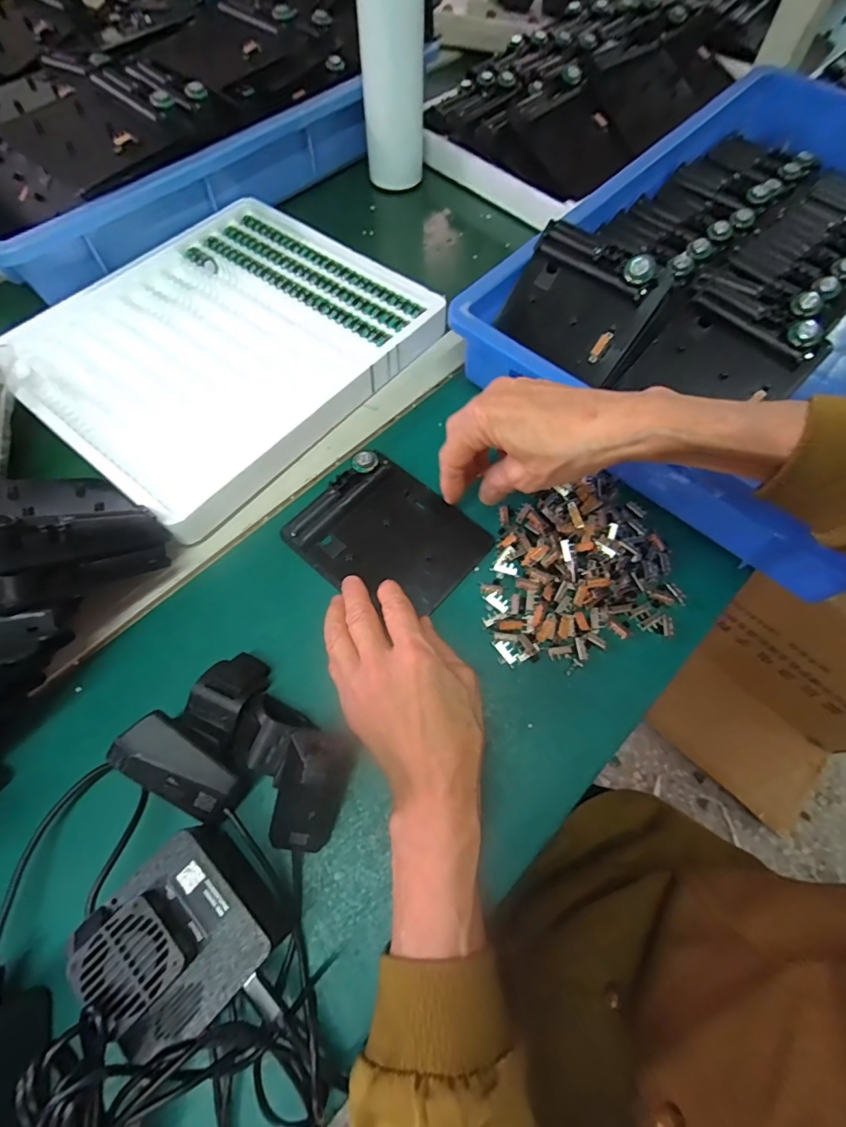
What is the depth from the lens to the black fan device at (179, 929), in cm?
24.4
